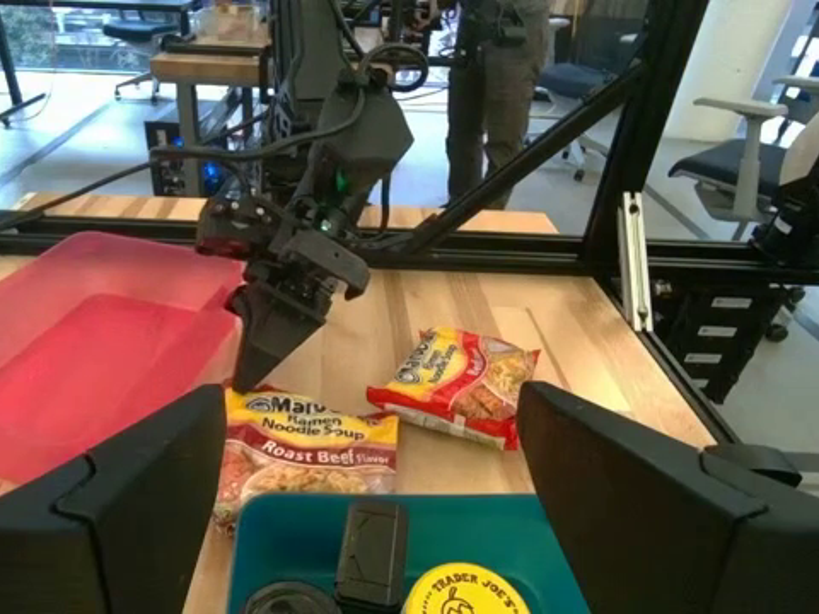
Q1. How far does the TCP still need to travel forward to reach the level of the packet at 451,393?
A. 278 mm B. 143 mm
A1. A

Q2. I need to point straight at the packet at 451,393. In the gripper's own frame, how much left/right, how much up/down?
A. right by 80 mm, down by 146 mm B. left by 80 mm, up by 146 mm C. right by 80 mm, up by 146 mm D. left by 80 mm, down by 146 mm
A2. A

